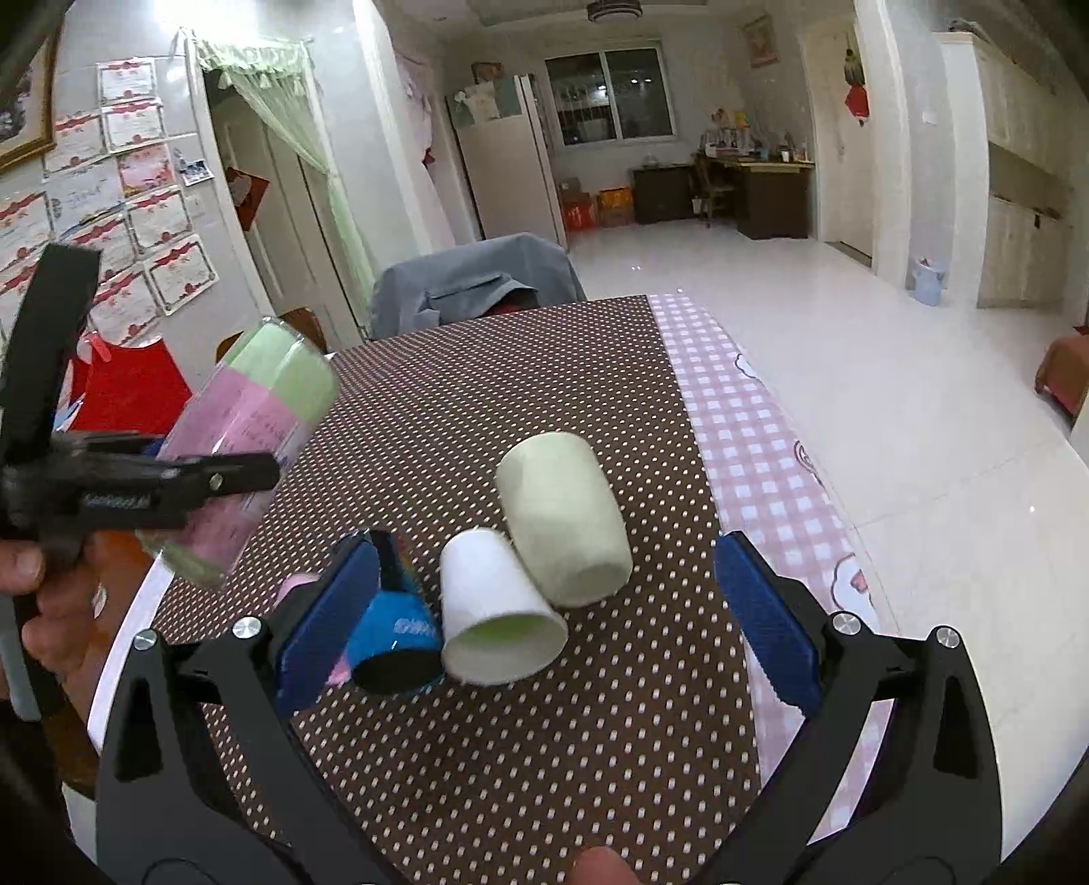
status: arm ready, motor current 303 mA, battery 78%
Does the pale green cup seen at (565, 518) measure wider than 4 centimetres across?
Yes
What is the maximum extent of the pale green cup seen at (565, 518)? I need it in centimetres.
About 12.1 centimetres, I think.
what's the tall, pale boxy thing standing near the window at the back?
a fridge
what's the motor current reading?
303 mA
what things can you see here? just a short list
cups, tablecloth, chair, fridge, desk, window, wall certificates
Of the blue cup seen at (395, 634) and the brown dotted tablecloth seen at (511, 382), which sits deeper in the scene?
The brown dotted tablecloth is the farther one.
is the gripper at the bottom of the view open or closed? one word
open
